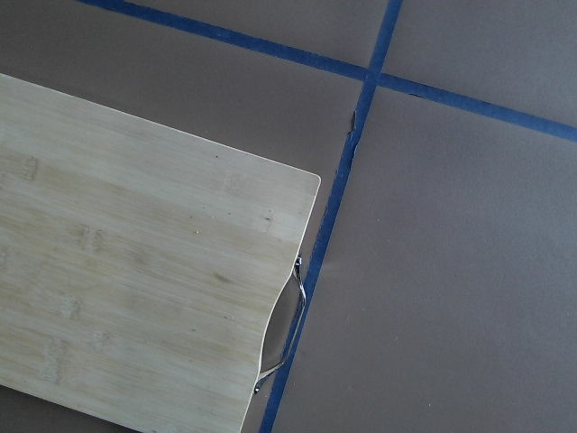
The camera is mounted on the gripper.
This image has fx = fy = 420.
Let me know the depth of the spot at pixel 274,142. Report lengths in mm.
Estimated at 330 mm.

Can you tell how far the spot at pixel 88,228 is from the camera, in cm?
Close to 32.3 cm.

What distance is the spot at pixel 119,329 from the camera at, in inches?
It's about 12.9 in away.

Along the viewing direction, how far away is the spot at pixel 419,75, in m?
Approximately 0.324 m.

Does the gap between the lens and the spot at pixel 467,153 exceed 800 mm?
no

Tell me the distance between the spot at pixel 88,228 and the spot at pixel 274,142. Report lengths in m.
Straight line: 0.160 m.

